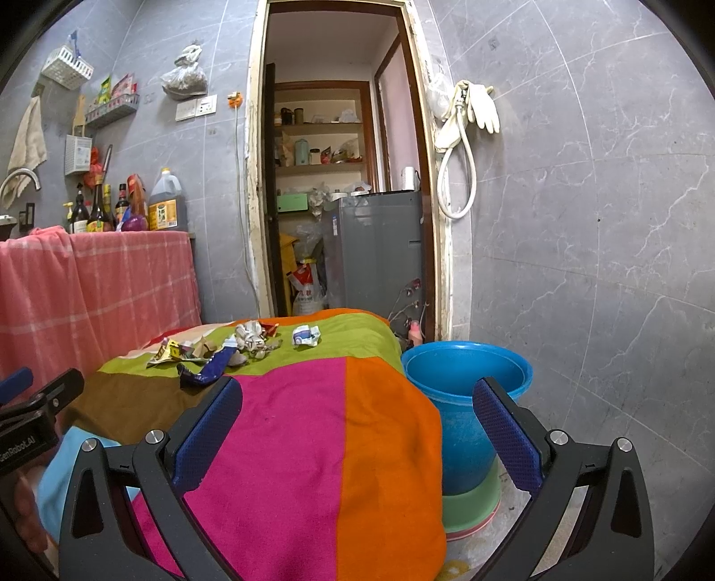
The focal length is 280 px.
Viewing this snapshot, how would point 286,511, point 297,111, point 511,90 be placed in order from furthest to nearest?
point 297,111, point 511,90, point 286,511

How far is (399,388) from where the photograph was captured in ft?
0.973

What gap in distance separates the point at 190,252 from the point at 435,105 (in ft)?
3.384

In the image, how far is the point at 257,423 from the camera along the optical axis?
0.788ft

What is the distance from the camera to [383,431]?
9.32 inches

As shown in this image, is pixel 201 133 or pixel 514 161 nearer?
pixel 514 161

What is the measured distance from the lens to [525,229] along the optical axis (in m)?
0.722

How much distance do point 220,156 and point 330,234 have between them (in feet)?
2.693

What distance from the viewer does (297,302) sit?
1.865 meters

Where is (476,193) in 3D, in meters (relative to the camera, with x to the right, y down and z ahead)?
(0.472, -0.408, 0.942)

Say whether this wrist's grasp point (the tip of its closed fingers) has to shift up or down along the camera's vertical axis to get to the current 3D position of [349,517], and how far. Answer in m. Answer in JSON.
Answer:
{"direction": "down", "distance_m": 0.119}

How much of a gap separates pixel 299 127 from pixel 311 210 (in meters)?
0.756

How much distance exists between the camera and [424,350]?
58.9 centimetres

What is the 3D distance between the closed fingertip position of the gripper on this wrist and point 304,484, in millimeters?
126

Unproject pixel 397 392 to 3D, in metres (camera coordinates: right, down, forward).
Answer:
(0.047, 0.104, 0.290)

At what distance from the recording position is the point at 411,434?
24.1 cm

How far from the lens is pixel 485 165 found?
841 mm

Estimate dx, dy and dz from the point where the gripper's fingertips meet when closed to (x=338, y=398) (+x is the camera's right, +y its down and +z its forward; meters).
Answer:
(-0.018, 0.068, 0.144)

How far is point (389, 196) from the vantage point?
132.4 centimetres

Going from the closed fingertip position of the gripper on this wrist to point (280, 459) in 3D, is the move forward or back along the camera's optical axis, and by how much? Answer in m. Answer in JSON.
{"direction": "forward", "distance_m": 0.071}

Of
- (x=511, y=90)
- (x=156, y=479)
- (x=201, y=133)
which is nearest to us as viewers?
(x=156, y=479)

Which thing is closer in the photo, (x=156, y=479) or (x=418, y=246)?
(x=156, y=479)

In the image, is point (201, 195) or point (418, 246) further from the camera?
point (418, 246)

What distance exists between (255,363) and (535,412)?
0.871m

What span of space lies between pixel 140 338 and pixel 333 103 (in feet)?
7.830

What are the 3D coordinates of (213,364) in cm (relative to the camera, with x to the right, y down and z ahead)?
(-18.6, 8.7, 32.0)

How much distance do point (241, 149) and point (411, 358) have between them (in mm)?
871
